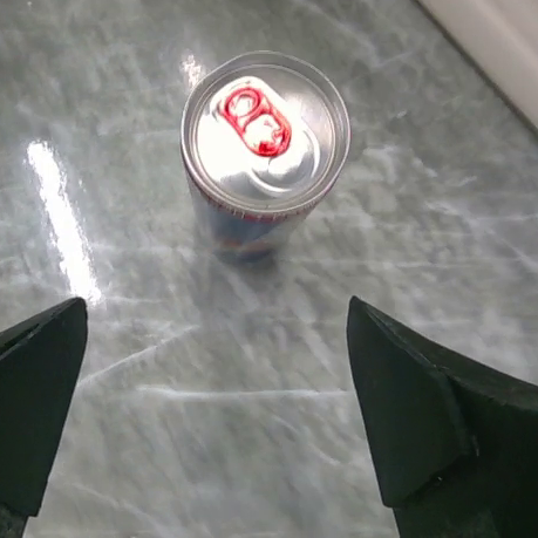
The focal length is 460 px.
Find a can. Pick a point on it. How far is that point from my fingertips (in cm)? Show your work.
Where the fingertips would meet: at (213, 311), depth ~ 14.9 cm
Can: at (264, 128), depth ~ 13.9 cm
Forward = object depth - fingertip depth = 13.9 - 14.9 = -1.0 cm
Right of the fingertips ~ 1.6 cm
Down from the fingertips ~ -5.6 cm
Straight-line distance = sqrt(forward**2 + right**2 + down**2) = sqrt((-1.0)**2 + 1.6**2 + (-5.6)**2) = 5.9 cm
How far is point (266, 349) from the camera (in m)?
0.262
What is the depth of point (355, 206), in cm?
27.6
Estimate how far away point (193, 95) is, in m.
0.143
